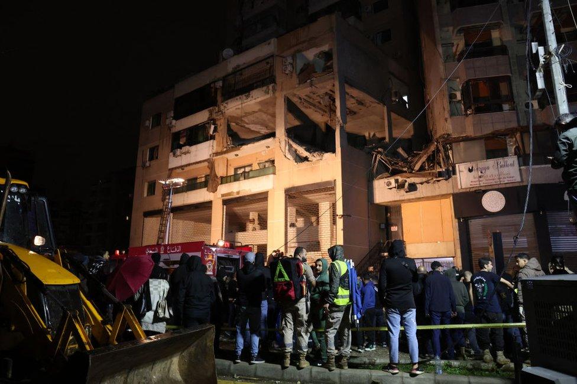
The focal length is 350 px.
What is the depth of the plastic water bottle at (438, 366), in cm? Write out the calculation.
Edges: (437, 356), (439, 374)
True size ≈ 32.6 cm
Apparent size = √((439 − 437)² + (374 − 356)²) = 18 px
Distance = focal length × true size / apparent size = 350 × 32.6 / 18 = 633.9 cm
